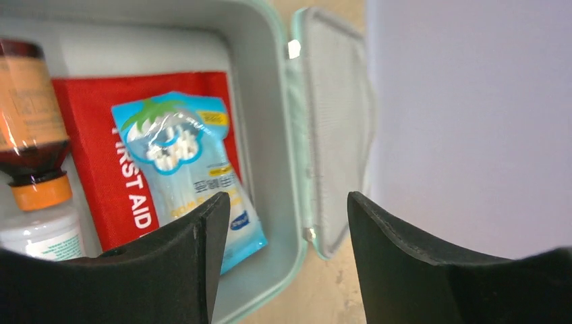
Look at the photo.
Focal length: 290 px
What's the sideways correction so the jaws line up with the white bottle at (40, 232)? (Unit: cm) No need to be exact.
left: 15 cm
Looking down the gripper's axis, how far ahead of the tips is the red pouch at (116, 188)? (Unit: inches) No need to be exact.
about 2 in
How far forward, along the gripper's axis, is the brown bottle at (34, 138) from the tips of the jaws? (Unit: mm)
about 37 mm
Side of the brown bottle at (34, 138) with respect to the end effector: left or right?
left
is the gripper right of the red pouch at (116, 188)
yes
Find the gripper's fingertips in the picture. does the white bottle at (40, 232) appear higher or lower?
lower
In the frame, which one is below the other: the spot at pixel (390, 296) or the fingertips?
the spot at pixel (390, 296)
